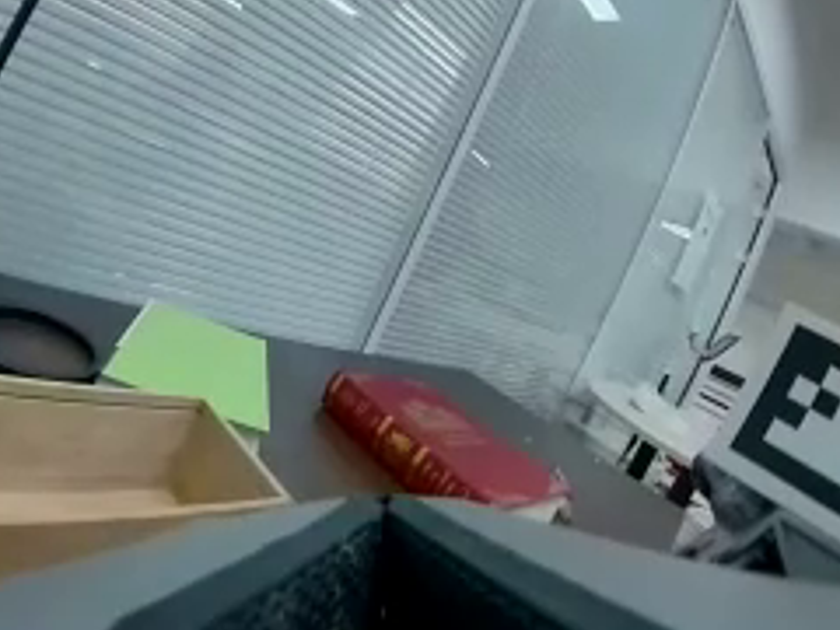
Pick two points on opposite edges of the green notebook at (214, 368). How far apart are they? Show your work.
Real size ≈ 15.7 cm
Edges: (125, 337), (267, 387)
Apparent size = √((267 - 125)² + (387 - 337)²) = 151 px
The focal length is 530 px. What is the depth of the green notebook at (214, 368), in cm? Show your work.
Distance = focal length × real size / apparent size = 530 × 15.7 / 151 = 55.1 cm
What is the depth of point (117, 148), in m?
0.697
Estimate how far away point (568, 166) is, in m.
1.405
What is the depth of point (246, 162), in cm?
83.1
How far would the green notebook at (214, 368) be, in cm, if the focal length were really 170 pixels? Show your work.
Distance = focal length × real size / apparent size = 170 × 15.7 / 151 = 17.7 cm
